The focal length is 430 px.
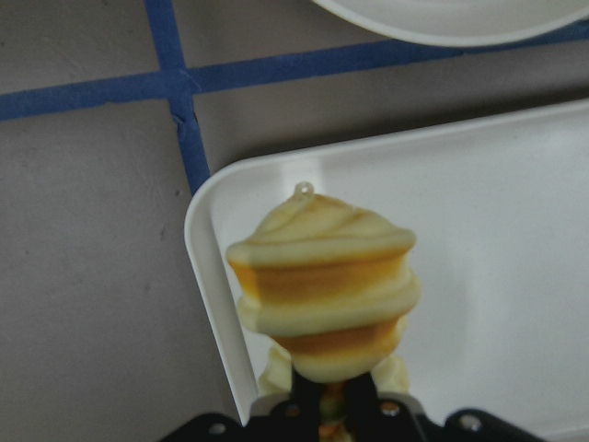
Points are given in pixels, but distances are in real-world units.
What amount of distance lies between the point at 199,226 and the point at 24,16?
10.3 cm

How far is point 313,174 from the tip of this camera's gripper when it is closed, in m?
0.083

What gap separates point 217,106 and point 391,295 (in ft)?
0.341

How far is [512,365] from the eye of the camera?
0.242m

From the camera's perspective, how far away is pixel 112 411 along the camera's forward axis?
240 mm

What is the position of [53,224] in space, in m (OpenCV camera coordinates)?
(-0.109, 0.001, 0.192)

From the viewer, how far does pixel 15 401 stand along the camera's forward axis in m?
0.232

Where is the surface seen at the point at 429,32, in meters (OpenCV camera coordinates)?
(0.045, -0.063, 0.144)

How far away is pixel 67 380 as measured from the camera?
0.750ft

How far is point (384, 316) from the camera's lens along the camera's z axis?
0.125 meters

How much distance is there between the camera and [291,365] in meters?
0.133

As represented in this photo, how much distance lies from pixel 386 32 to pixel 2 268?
0.196 meters

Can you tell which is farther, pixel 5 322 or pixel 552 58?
pixel 5 322

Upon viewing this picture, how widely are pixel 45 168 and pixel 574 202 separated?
23.9 centimetres

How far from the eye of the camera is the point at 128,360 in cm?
22.6

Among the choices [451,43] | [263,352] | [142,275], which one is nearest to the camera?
[451,43]

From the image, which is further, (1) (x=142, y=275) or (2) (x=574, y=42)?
(1) (x=142, y=275)

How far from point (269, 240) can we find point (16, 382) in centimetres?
19.2

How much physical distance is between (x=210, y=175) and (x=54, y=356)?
0.429ft

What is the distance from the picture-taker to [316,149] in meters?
0.178

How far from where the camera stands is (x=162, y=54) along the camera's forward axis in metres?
0.166

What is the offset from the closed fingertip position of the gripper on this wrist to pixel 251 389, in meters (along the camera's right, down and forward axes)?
(-0.036, 0.035, 0.074)

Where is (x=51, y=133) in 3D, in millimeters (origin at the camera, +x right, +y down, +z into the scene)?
(-101, -36, 175)

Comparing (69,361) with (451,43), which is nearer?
(451,43)

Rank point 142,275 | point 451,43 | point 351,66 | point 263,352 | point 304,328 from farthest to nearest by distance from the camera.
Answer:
point 263,352, point 142,275, point 351,66, point 451,43, point 304,328

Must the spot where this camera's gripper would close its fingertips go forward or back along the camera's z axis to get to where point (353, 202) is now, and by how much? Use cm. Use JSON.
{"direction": "forward", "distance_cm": 3.5}

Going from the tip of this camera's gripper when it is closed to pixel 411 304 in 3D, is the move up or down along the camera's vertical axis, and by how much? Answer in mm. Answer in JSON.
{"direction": "up", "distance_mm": 32}
